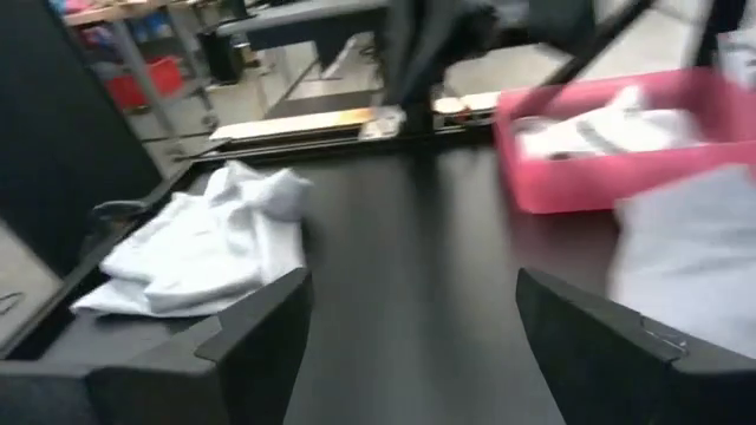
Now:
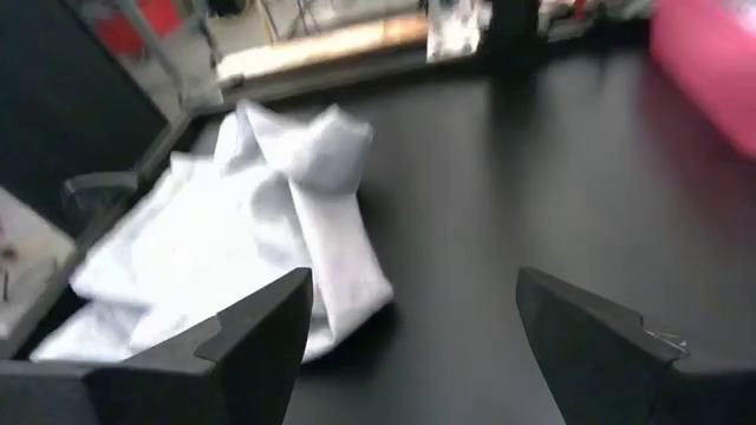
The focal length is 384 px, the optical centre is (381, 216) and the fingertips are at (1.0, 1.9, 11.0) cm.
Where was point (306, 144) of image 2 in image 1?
[267, 188]
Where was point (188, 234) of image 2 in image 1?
[182, 240]
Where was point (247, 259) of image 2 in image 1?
[221, 254]
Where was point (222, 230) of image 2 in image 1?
[206, 239]
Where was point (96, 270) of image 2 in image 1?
[117, 259]
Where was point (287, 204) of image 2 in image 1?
[251, 223]
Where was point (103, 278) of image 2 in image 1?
[121, 264]
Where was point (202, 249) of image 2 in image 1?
[191, 249]
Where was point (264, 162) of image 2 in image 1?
[239, 198]
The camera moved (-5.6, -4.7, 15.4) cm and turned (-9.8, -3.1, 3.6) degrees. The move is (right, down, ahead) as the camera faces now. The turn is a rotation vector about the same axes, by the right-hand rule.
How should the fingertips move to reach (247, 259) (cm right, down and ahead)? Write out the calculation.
Same point in image 1: (221, 254)
Lens distortion: small
Without the rotation = (221, 254) rotated by (9.8, 3.1, -3.6) degrees = (246, 197)
Disparity in y = 197 − 259 = -62 px
Pixels from centre = 197 − 216 = -19 px
Depth = (focal length × move down − pixels from centre × move ahead) ÷ disparity = (384 × (-4.7) − (-19) × 15.4) ÷ (-62) = (-1804.8 − (-292.6)) ÷ (-62) = -1512.2 ÷ (-62) = 24.4 cm
Right of the camera = (x − centre x) × depth ÷ focal length = (247 − 381) × 24.4 ÷ 384 = -8.5 cm
Down from the camera = (y − centre y) × depth ÷ focal length = (259 − 216) × 24.4 ÷ 384 = 2.7 cm
From the fingertips = (right, down, depth) − fingertips = (-8.5, 2.7, 24.4) − (1.0, 1.9, 11.0) = (-9.5, 0.8, 13.4) cm
Would the fingertips close on that exact spot? no
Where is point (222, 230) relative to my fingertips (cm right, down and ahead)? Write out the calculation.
Same point in image 1: (206, 239)
Lens distortion: small
Without the rotation = (206, 239) rotated by (9.8, 3.1, -3.6) degrees = (230, 183)
Disparity in y = 183 − 230 = -47 px
Pixels from centre = 183 − 216 = -33 px
Depth = (focal length × move down − pixels from centre × move ahead) ÷ disparity = (384 × (-4.7) − (-33) × 15.4) ÷ (-47) = (-1804.8 − (-508.2)) ÷ (-47) = -1296.6 ÷ (-47) = 27.6 cm
Right of the camera = (x − centre x) × depth ÷ focal length = (222 − 381) × 27.6 ÷ 384 = -11.4 cm
Down from the camera = (y − centre y) × depth ÷ focal length = (230 − 216) × 27.6 ÷ 384 = 1.0 cm
From the fingertips = (right, down, depth) − fingertips = (-11.4, 1.0, 27.6) − (1.0, 1.9, 11.0) = (-12.4, -0.9, 16.6) cm
Would the fingertips close on that exact spot? no
